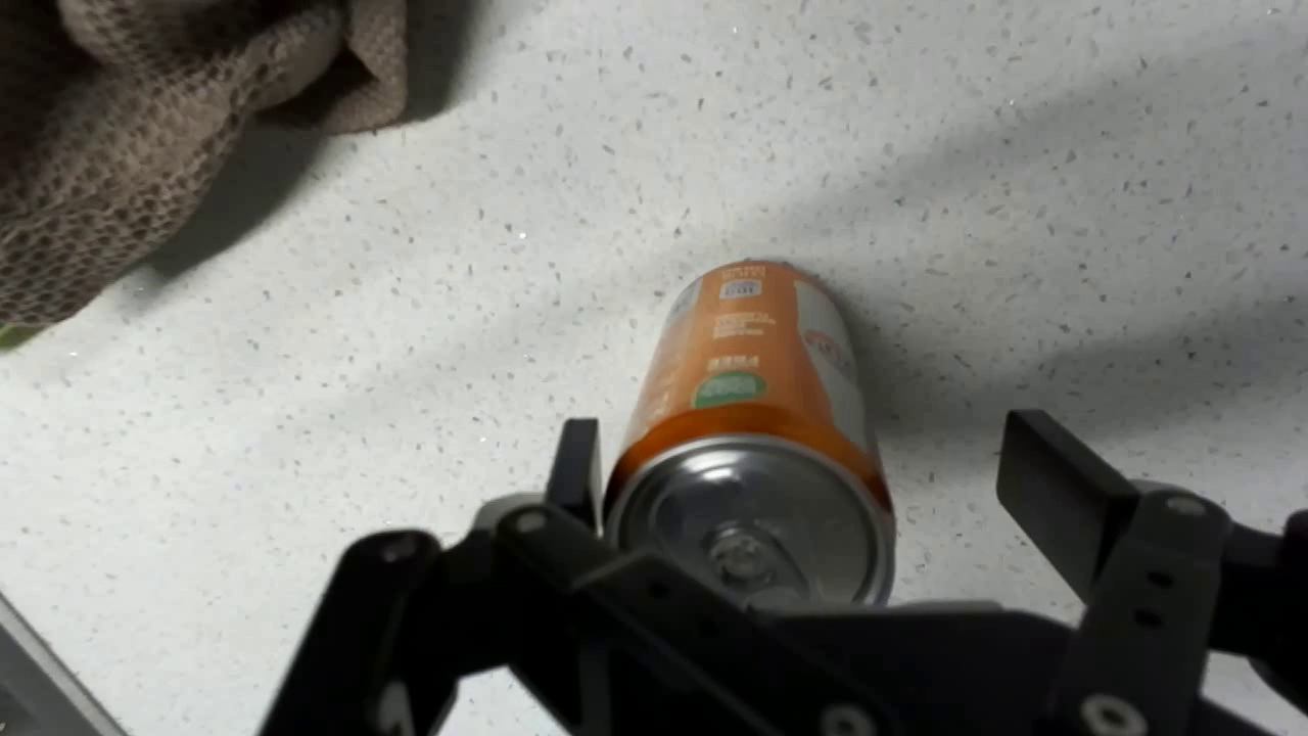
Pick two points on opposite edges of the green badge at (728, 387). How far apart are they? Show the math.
Actual size ≈ 1.4 cm
Opposite edges: (695, 393), (763, 381)
Size in pixels = sqrt((763 - 695)^2 + (393 - 381)^2) = 69 px
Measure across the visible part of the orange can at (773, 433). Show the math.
Actual size ≈ 4.7 cm
Opposite edges: (627, 433), (869, 433)
Size in pixels = 869 - 627 = 242 px
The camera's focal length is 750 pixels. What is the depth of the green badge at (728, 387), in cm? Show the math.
Distance from the camera = focal length * actual size / size in pixels = 750 * 1.4 / 69 = 15.2 cm
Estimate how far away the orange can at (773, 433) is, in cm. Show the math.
Distance from the camera = focal length * actual size / size in pixels = 750 * 4.7 / 242 = 14.6 cm
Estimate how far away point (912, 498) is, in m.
0.245
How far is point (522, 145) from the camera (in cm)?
21.6
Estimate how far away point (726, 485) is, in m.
0.137
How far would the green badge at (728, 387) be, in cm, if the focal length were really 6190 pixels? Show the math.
Distance from the camera = focal length * actual size / size in pixels = 6190 * 1.4 / 69 = 125.6 cm
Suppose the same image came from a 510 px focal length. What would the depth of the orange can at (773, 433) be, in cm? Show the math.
Distance from the camera = focal length * actual size / size in pixels = 510 * 4.7 / 242 = 9.9 cm
